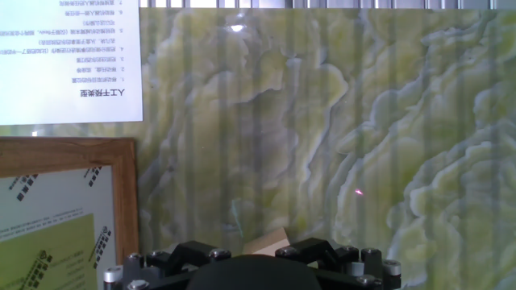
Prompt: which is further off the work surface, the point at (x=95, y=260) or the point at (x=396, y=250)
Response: the point at (x=95, y=260)

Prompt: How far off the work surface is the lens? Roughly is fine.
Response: 0.42 m

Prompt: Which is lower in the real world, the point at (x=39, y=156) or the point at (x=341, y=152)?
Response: the point at (x=341, y=152)

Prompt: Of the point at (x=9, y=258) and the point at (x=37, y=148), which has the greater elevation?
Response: the point at (x=9, y=258)

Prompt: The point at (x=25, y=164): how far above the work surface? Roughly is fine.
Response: 0.14 m

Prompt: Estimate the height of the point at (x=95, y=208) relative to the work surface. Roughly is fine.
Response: 0.06 m

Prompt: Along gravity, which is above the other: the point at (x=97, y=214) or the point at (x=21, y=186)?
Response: the point at (x=21, y=186)

